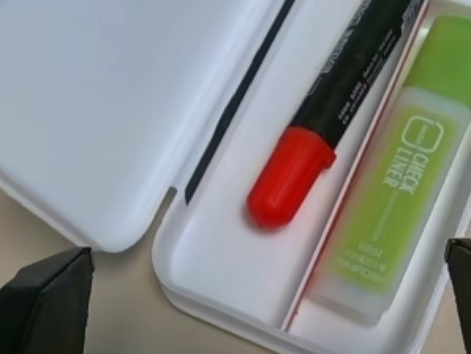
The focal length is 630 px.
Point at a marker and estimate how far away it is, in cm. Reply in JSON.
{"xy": [388, 11], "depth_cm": 21.8}
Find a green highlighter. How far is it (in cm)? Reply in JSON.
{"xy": [408, 160], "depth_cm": 19.8}
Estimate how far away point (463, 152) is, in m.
0.206
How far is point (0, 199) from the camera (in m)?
0.215
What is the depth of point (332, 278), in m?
0.188
